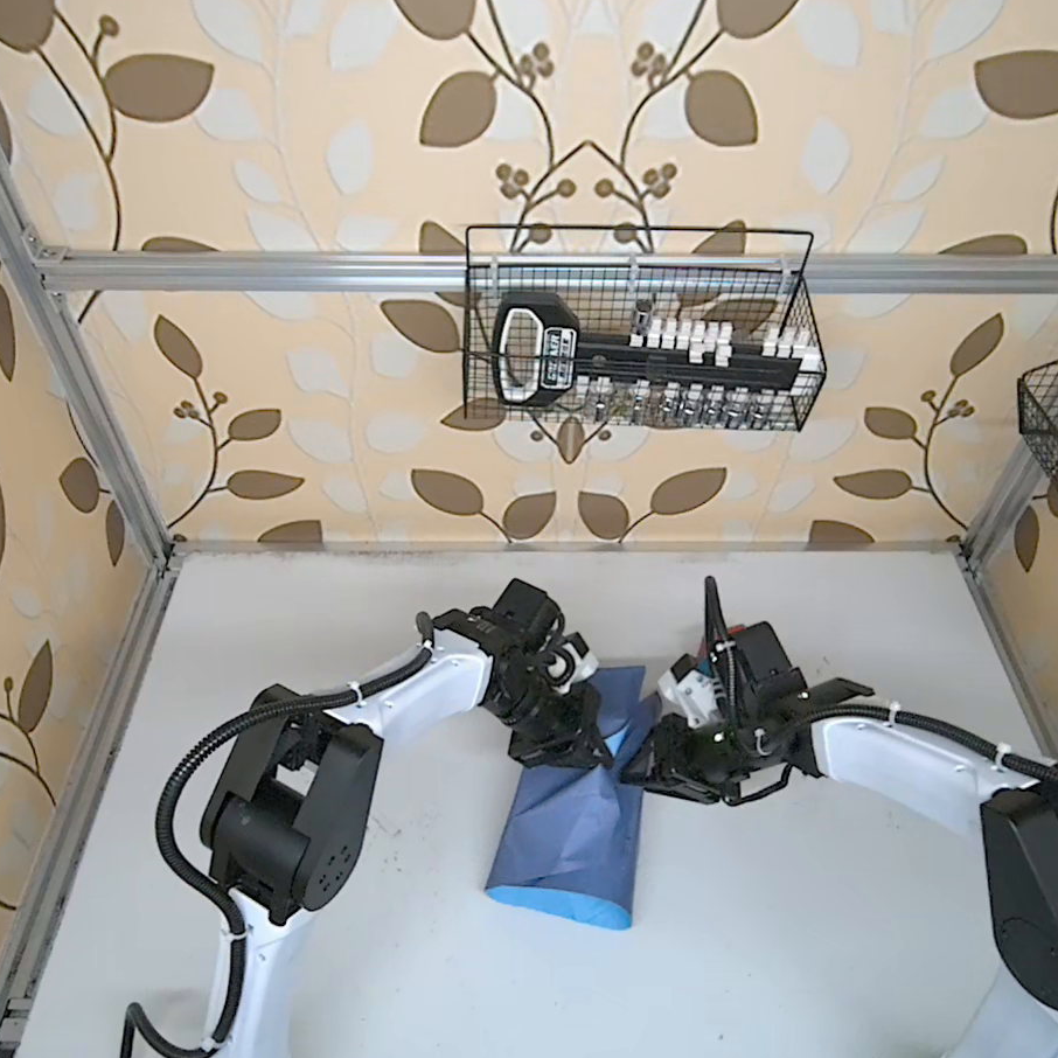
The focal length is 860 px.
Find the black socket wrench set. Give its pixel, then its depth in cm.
(667, 371), 84.7 cm
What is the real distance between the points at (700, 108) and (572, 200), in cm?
14.6
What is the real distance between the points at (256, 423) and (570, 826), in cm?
65.0
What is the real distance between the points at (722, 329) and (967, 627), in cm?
59.3
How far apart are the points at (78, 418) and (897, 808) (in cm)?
100.6
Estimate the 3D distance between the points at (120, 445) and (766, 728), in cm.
89.4
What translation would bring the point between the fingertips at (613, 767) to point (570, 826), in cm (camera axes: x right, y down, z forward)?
-5.0, 5.0, -5.6
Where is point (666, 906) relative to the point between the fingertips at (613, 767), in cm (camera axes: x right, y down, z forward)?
5.3, 14.3, -1.8
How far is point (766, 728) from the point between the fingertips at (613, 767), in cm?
24.8
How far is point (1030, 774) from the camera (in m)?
0.53
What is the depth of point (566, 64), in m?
0.80
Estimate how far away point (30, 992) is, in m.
0.86
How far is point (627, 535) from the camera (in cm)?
124.9
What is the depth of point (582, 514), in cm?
122.3
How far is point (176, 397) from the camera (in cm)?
107.2
